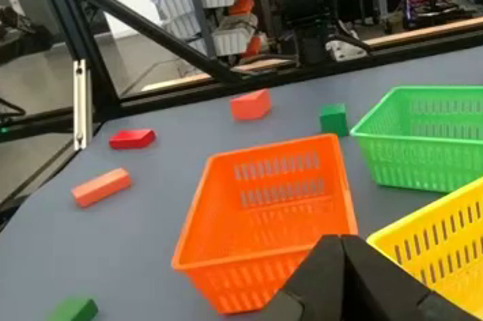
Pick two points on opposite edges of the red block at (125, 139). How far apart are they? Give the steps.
Physical span ≈ 6.6 cm
Endpoints: (109, 141), (155, 137)
Span in the image = √((155 − 109)² + (141 − 137)²) = 46 px
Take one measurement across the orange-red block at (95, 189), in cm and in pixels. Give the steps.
Physical span ≈ 5.9 cm
Endpoints: (77, 199), (128, 174)
Span in the image = √((128 − 77)² + (199 − 174)²) = 57 px
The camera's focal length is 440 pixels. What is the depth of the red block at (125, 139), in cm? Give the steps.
Depth = focal length × physical span / span in the image = 440 × 6.6 / 46 = 63.1 cm
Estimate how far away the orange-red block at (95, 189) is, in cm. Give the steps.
Depth = focal length × physical span / span in the image = 440 × 5.9 / 57 = 45.5 cm
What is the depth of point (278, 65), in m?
0.75
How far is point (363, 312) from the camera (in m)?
0.08
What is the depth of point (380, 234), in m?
0.24
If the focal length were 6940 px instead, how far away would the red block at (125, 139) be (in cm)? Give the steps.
Depth = focal length × physical span / span in the image = 6940 × 6.6 / 46 = 995.7 cm
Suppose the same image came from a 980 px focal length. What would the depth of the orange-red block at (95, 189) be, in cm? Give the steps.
Depth = focal length × physical span / span in the image = 980 × 5.9 / 57 = 101.4 cm
